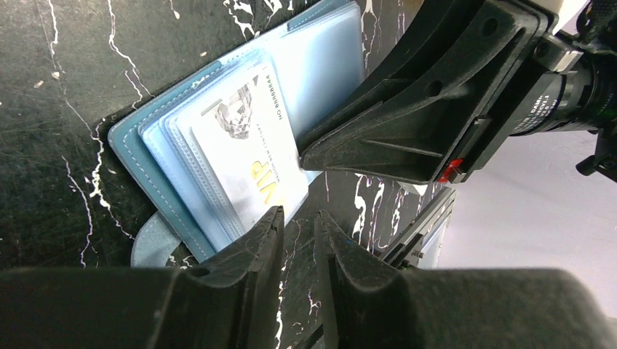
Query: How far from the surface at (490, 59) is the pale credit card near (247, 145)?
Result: 11.5 centimeters.
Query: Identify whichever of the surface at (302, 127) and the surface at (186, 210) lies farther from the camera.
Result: The surface at (302, 127).
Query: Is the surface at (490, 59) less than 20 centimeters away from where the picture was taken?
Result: Yes.
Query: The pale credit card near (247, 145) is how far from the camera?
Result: 15.0 centimeters.
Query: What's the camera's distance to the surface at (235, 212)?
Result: 15.6 centimeters.
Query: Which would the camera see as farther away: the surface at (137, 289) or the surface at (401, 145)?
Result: The surface at (401, 145).
